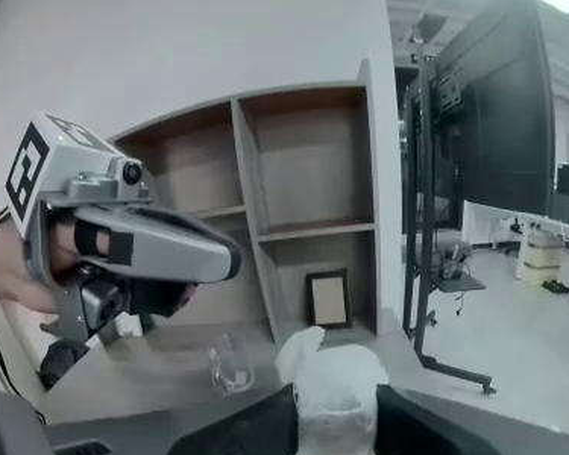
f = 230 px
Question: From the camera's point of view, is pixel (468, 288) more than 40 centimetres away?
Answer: Yes

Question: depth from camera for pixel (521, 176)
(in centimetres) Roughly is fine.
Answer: 44 centimetres

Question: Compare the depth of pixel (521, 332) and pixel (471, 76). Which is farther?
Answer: Pixel (521, 332)

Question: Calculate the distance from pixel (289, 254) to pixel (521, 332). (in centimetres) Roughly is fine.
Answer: 190 centimetres

